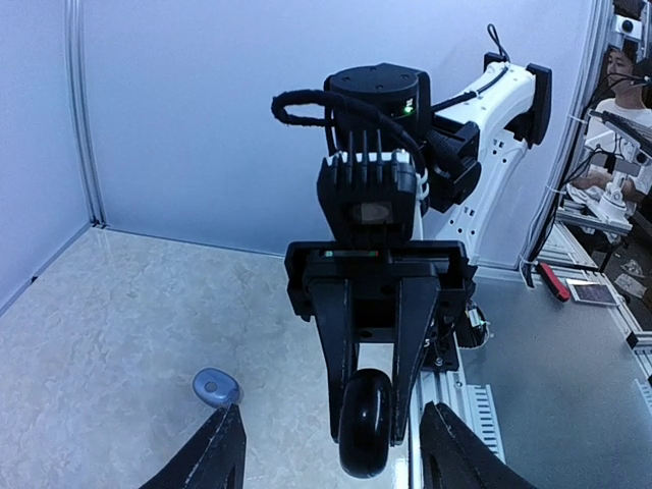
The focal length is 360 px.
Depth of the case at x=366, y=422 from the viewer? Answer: The z-distance from the camera to the case at x=366, y=422 is 12.3 cm.
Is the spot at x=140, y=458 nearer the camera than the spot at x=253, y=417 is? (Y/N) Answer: Y
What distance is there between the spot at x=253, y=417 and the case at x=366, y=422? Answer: The direct distance between the spot at x=253, y=417 and the case at x=366, y=422 works out to 34.1 cm.
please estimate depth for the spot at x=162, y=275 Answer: The camera is separated from the spot at x=162, y=275 by 61.5 cm.
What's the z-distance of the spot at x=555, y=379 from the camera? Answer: Seen from the camera, the spot at x=555, y=379 lies at a depth of 48.1 cm.
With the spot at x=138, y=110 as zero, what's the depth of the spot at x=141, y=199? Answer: From the viewpoint, the spot at x=141, y=199 is farther than the spot at x=138, y=110 by approximately 11.4 cm.
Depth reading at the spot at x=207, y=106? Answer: The spot at x=207, y=106 appears at a camera distance of 62.9 cm.
